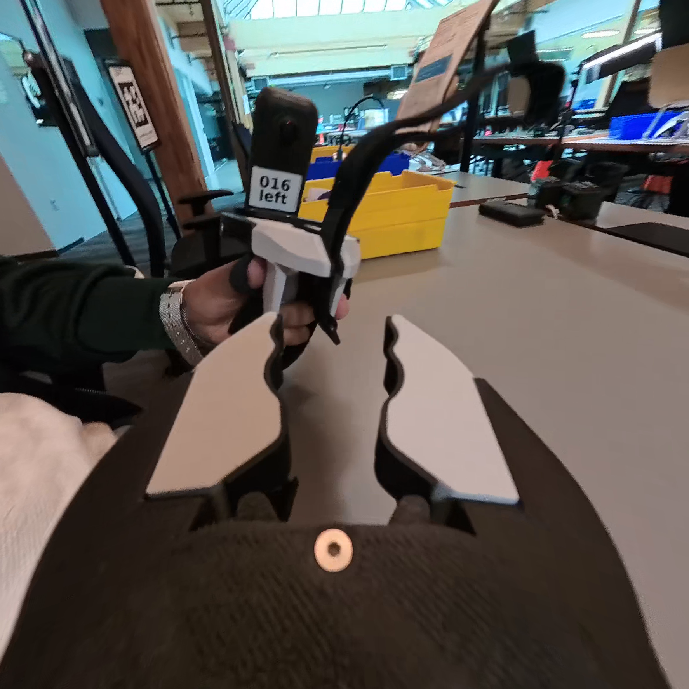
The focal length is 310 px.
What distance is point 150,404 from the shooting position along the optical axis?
81mm

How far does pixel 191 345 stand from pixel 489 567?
0.928 ft

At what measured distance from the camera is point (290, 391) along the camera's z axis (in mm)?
274

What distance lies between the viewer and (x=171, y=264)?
112.5cm

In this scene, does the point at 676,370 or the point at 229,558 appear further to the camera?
the point at 676,370

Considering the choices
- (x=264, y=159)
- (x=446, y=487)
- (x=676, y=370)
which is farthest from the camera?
(x=676, y=370)

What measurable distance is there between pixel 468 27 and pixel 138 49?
1341 millimetres

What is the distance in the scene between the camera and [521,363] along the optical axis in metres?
0.284

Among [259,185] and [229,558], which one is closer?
[229,558]

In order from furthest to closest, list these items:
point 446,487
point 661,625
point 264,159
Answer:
1. point 264,159
2. point 661,625
3. point 446,487

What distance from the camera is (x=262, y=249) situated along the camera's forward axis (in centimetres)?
16.1

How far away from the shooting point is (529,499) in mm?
65

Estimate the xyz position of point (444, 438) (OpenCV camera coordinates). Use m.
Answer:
(0.024, 0.022, 0.076)

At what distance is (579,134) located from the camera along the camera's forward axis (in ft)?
6.817

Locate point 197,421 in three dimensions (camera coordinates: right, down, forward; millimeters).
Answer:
(-37, 19, 77)

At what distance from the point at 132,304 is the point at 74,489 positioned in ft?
0.549

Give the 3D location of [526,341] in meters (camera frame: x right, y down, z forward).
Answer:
(0.176, -0.004, 0.311)

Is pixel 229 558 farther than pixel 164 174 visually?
No

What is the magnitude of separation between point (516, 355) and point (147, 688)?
0.316 metres

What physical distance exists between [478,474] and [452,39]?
4.877 feet

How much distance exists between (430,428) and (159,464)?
0.062m

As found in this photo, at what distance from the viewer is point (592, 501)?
18.6 cm

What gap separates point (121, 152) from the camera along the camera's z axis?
948mm
